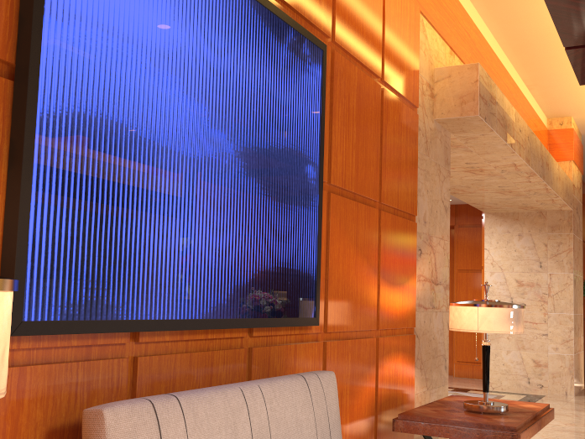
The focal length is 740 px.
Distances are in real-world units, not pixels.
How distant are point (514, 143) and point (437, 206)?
1.56 metres

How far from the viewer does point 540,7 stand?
291 inches

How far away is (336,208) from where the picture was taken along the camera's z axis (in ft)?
13.5

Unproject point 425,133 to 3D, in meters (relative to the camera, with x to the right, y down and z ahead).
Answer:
(1.02, -0.66, 5.81)

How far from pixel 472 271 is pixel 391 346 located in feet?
28.6

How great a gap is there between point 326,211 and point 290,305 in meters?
0.70

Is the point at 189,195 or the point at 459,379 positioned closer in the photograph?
the point at 189,195

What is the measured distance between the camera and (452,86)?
19.7 feet

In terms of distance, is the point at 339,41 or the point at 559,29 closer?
the point at 339,41

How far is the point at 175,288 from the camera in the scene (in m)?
2.66

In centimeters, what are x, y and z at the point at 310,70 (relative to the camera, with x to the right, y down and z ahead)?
(9, -75, 372)

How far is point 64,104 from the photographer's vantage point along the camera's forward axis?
2175 millimetres

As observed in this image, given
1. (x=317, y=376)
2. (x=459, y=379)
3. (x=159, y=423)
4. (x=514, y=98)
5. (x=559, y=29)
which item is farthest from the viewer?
(x=459, y=379)

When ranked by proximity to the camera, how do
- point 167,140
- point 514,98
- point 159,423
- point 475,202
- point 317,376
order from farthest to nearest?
point 475,202
point 514,98
point 317,376
point 167,140
point 159,423

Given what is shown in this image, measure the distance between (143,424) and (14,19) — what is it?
1218 mm

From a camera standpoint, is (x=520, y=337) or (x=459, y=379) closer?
(x=520, y=337)

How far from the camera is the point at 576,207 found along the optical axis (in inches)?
462

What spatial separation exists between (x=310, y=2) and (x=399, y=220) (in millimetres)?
1767

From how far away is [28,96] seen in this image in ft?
6.69

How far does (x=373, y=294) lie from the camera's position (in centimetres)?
461

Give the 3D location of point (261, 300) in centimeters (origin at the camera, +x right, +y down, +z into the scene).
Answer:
(-14, 35, 322)

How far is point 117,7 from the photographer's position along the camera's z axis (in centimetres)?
240

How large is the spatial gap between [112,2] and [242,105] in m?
0.85
